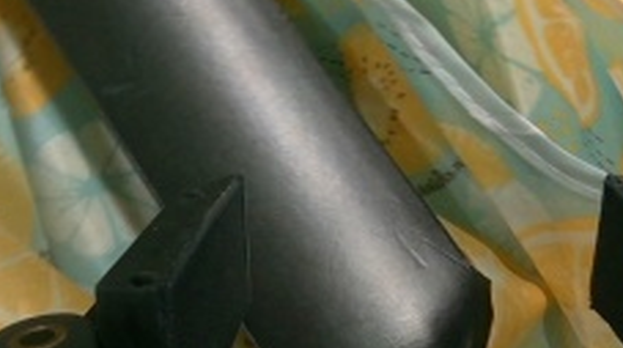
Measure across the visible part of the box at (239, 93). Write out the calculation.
True span ~ 4.8 cm
Edge pixels: (137, 161), (306, 49)
Span in the image = sqrt((306 - 137)**2 + (161 - 49)**2) = 203 px
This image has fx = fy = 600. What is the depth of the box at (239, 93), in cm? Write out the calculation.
Depth = focal length * true span / span in the image = 600 * 4.8 / 203 = 14.2 cm
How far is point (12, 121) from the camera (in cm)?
16.2
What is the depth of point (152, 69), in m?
0.140
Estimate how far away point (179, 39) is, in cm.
14.0
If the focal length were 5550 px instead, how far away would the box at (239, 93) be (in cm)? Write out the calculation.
Depth = focal length * true span / span in the image = 5550 * 4.8 / 203 = 131.2 cm
